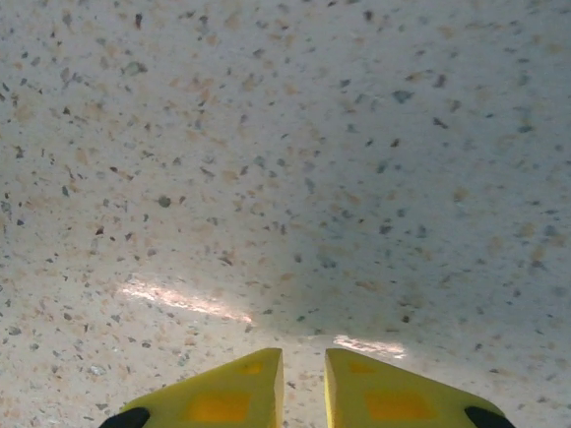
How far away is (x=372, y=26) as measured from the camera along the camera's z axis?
3.77 inches

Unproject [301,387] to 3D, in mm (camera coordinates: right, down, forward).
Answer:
(5, 53, 117)

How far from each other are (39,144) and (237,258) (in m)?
0.067

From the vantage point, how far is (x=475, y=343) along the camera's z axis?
10.7 cm

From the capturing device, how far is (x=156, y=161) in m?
0.110

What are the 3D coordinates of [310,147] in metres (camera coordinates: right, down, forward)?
(0.007, -0.018, 0.103)

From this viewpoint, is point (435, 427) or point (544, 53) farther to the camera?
point (544, 53)

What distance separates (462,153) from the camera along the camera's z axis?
98mm

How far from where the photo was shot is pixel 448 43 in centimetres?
9.4

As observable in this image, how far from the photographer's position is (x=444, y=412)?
6.0cm

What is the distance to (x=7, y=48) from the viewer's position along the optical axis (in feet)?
0.362

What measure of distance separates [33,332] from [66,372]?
17 millimetres

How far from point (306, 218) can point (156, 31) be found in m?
0.064

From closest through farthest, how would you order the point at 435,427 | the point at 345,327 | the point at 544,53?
the point at 435,427 < the point at 544,53 < the point at 345,327

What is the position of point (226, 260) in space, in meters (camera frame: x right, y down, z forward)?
(-0.017, 0.014, 0.113)

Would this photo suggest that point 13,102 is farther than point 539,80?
Yes

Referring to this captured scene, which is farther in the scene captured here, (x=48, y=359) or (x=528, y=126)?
(x=48, y=359)

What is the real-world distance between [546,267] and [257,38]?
9.8 cm

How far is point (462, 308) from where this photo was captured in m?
0.106

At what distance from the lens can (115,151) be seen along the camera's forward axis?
111 mm

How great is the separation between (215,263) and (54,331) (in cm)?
6.1

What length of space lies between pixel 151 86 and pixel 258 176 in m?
0.038

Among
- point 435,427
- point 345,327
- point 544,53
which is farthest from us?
point 345,327
